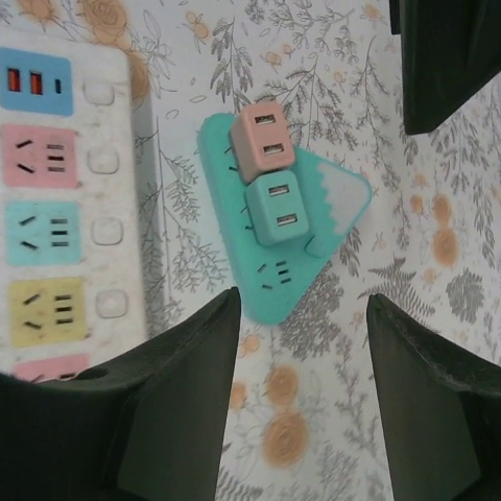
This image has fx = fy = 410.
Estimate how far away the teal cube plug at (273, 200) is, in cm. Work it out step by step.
Physical size ≈ 4.1 cm
Edges: (266, 173), (285, 241)
Size in pixels = sqrt((285 - 266)^2 + (241 - 173)^2) = 71 px
Depth = focal length * physical size / size in pixels = 410 * 4.1 / 71 = 23.7 cm
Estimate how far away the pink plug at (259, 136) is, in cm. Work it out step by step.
Physical size ≈ 4.1 cm
Edges: (251, 104), (269, 171)
Size in pixels = sqrt((269 - 251)^2 + (171 - 104)^2) = 69 px
Depth = focal length * physical size / size in pixels = 410 * 4.1 / 69 = 24.4 cm
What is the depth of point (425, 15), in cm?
14.0
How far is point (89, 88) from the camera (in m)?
0.238
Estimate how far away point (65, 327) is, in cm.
22.0
